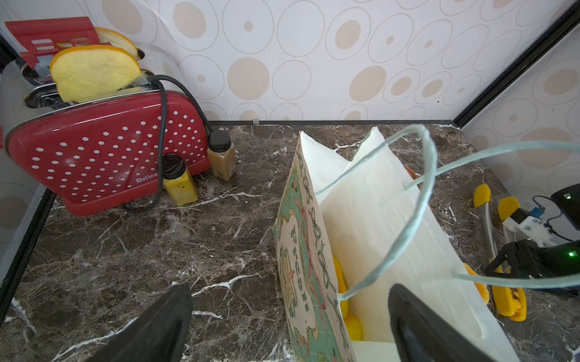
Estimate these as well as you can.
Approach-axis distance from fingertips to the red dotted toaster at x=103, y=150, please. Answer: 8.9 inches.
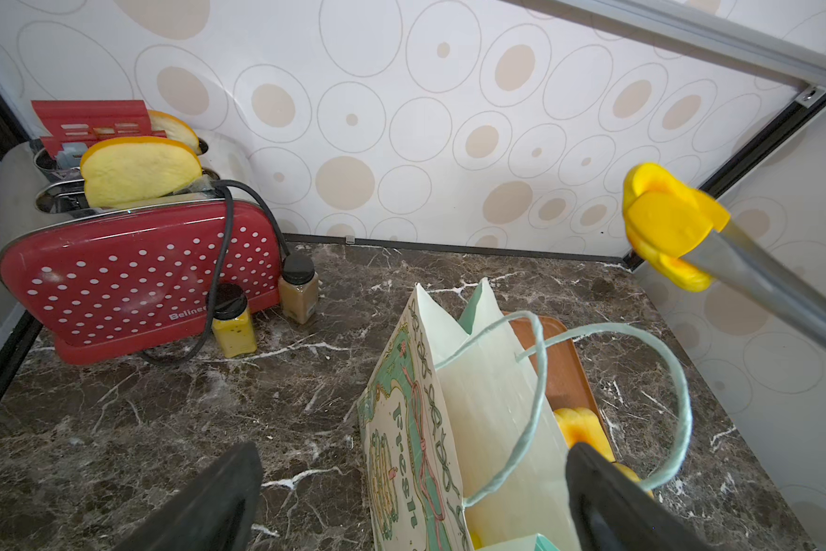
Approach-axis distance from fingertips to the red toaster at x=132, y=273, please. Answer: 9.3 inches.
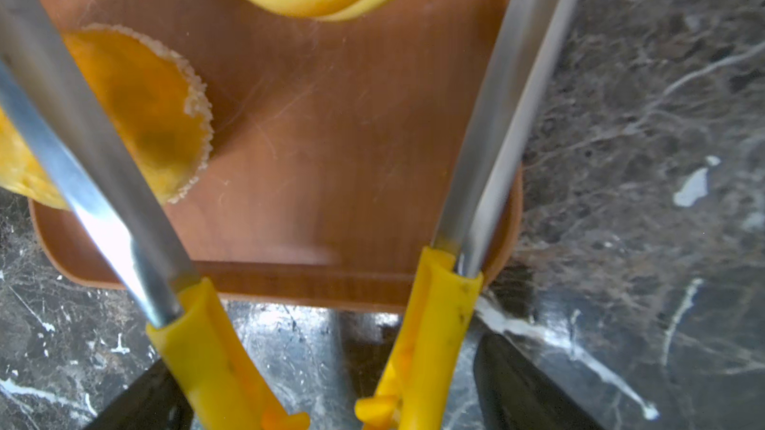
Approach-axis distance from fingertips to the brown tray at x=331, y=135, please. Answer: 2.1 inches.
